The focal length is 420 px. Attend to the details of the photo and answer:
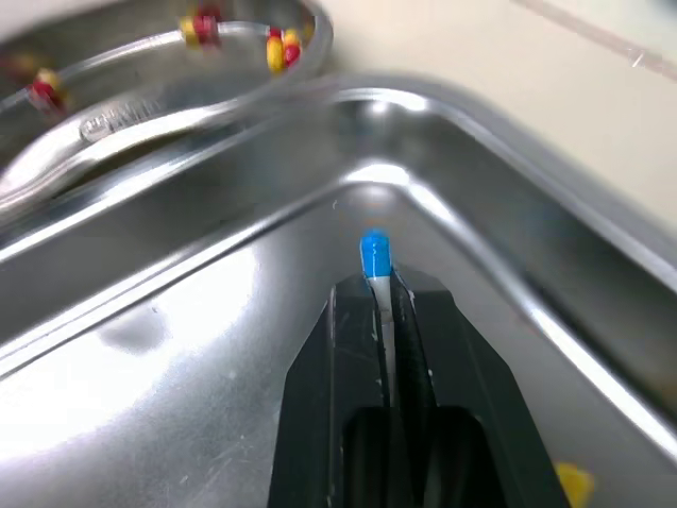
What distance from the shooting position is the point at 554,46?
0.182m

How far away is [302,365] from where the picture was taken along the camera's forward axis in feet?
0.229

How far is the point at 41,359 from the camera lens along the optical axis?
4.72 inches

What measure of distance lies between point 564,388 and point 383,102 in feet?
0.327

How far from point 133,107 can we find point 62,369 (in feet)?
0.432

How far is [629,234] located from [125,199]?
0.135 metres

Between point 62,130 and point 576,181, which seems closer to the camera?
point 576,181

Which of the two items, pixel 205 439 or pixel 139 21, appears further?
pixel 139 21

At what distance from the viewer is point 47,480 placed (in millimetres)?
101

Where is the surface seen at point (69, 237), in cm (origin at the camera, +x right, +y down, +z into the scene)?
(-7.8, -0.5, 11.9)

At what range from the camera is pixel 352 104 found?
0.138 m

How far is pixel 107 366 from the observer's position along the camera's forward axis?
11.7 centimetres

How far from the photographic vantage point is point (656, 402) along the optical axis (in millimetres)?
95

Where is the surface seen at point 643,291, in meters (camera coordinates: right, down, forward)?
(0.071, 0.009, 0.094)

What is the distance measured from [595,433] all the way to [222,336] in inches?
3.86

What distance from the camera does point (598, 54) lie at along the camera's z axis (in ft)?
0.576

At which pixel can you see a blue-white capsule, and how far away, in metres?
[374,254], 0.107 metres
